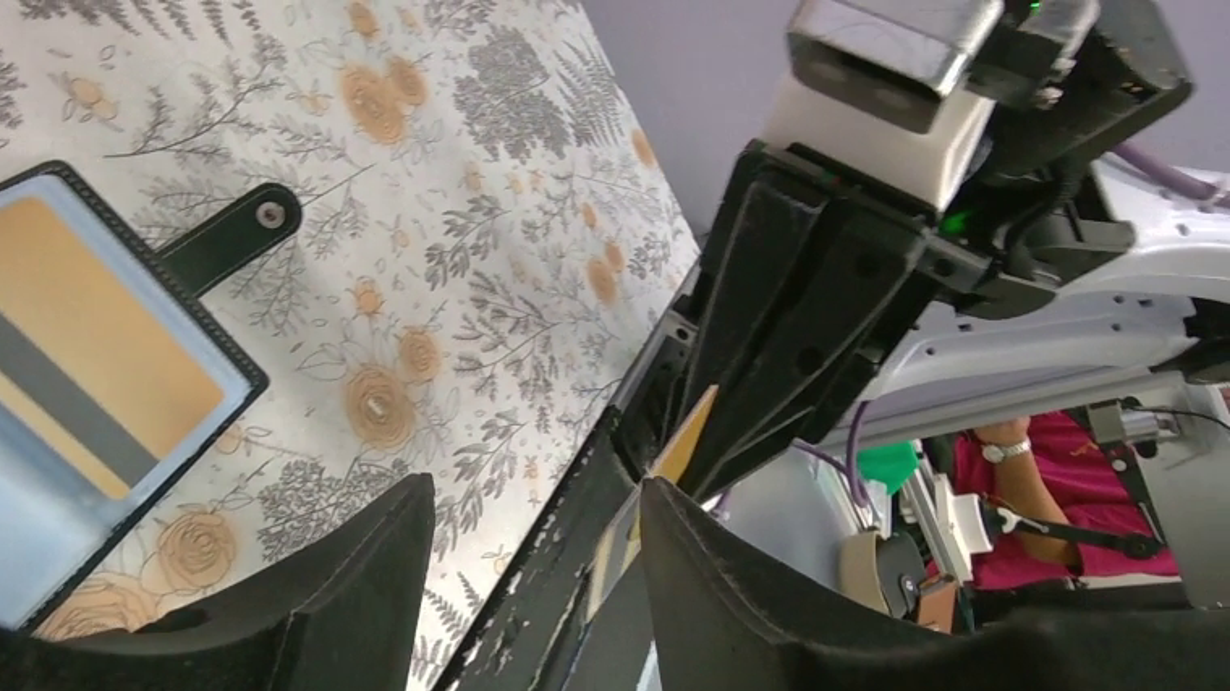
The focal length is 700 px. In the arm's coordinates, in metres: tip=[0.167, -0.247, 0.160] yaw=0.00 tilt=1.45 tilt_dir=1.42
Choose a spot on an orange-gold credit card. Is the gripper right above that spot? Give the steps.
Orange-gold credit card: pixel (12, 298)
Spot straight below the gripper: (191, 588)
Gap right in the picture ≈ -0.080 m
Gap up in the picture ≈ 0.067 m
Picture right, in the arm's axes = (cos(yaw), sin(yaw)) = (cos(0.00), sin(0.00)) = (1.000, 0.000)
Picture up, in the arm's axes = (-sin(yaw), cos(yaw)) = (0.000, 1.000)
Move = gap right * picture right + gap up * picture up = -0.080 * (1.000, 0.000) + 0.067 * (0.000, 1.000) = (-0.080, 0.067) m
Target = tip + move = (0.167, -0.247) + (-0.080, 0.067) = (0.087, -0.180) m
Length of the move = sqrt((-0.080)^2 + 0.067^2) = 0.104 m
Lined up (within 0.02 m)? 0.104 >= 0.02, so no
